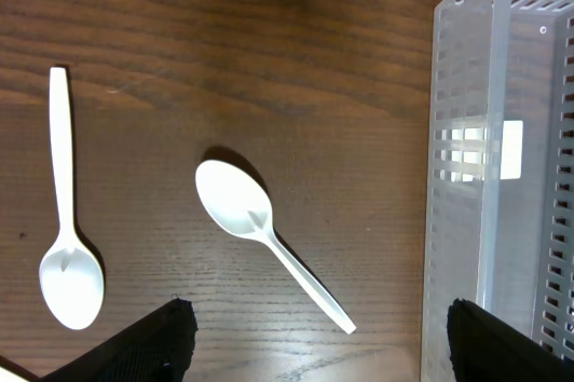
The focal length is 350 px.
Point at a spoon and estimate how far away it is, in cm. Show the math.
Position in the image: (234, 199)
Edges: (199, 165), (341, 307)
Apparent size = √((341 − 199)² + (307 − 165)²) = 201 px
Physical size ≈ 14.8 cm
Distance from the camera = focal length × physical size ÷ apparent size = 350 × 14.8 ÷ 201 = 25.8 cm
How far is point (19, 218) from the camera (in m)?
0.222
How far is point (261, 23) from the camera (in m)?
0.230
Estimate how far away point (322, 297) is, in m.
0.265
